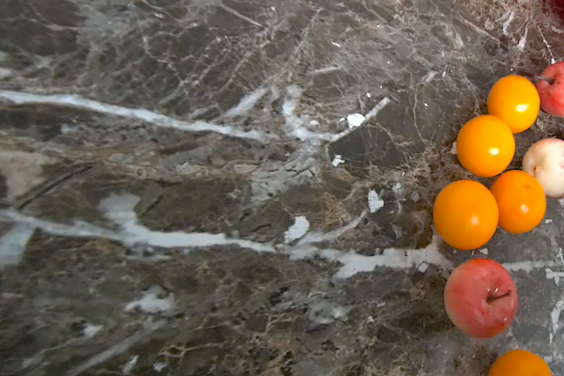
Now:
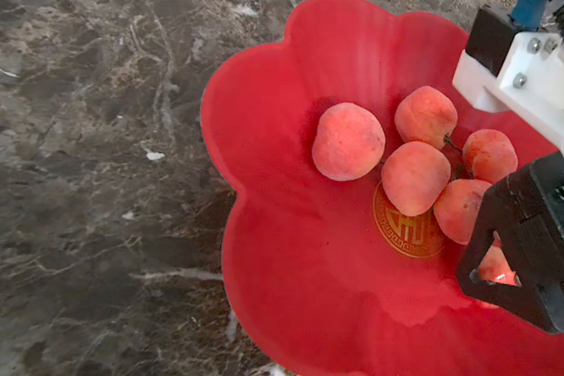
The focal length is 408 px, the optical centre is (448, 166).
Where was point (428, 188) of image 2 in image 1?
out of view
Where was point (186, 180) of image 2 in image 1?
out of view
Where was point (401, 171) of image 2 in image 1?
out of view
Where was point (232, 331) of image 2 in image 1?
out of view
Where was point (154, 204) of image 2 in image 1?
out of view
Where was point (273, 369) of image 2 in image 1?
out of view
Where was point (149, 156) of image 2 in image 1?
out of view
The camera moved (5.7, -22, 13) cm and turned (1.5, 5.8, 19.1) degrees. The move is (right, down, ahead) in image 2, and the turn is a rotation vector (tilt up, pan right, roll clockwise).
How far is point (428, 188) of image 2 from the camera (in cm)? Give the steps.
Same point in image 1: out of view, so can't triangulate
Depth ≈ 24.5 cm
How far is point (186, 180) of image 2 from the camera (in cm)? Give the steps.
Same point in image 1: out of view, so can't triangulate
Depth ≈ 20.8 cm
